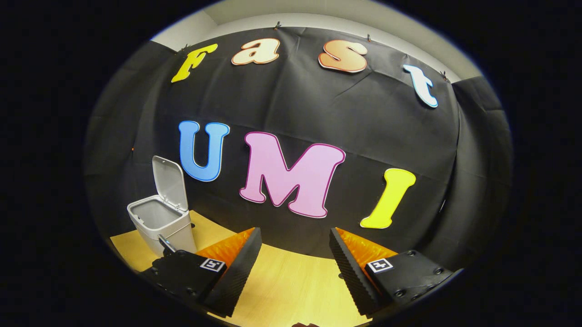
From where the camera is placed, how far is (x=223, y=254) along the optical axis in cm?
8.3

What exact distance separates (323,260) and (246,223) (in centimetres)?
52.3

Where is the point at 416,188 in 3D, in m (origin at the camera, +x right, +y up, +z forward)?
(0.569, -0.110, 0.484)

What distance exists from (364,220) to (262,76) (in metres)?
0.886

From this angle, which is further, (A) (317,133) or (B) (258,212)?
(B) (258,212)

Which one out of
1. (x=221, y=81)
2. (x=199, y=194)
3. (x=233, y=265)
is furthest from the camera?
(x=199, y=194)

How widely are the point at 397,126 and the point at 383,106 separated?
0.342ft

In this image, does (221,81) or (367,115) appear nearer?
(367,115)

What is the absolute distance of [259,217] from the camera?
68.3cm

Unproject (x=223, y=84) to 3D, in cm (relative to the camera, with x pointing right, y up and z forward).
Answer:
(-34.6, 46.5, 53.9)

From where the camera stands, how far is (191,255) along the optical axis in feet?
0.207

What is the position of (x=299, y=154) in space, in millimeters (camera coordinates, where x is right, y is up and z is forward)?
(22, 60, 558)

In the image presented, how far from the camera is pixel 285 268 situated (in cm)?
58.6

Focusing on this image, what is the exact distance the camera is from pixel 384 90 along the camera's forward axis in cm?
42.8

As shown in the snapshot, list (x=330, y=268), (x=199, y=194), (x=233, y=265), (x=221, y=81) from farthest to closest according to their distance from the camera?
(x=199, y=194) > (x=330, y=268) > (x=221, y=81) > (x=233, y=265)

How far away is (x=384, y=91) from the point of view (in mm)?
430

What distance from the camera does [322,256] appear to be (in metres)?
0.701

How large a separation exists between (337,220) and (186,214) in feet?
2.121

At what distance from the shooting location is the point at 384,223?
22.04 inches

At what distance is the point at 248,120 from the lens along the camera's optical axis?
1.854ft

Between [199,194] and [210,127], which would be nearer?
[210,127]

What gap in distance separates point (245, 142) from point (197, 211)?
69.1cm

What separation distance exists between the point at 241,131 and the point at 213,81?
386 mm
